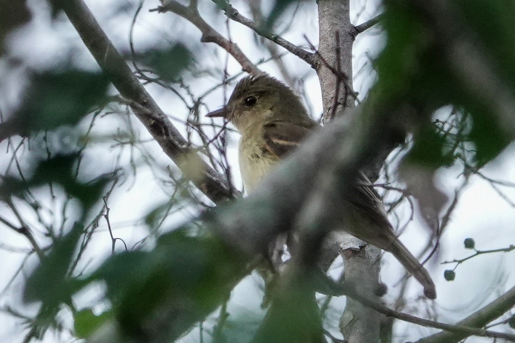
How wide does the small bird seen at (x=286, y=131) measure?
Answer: 4.4 cm
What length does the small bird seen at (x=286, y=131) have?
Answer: 13.0 cm
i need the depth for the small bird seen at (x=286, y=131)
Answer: 41.5 cm
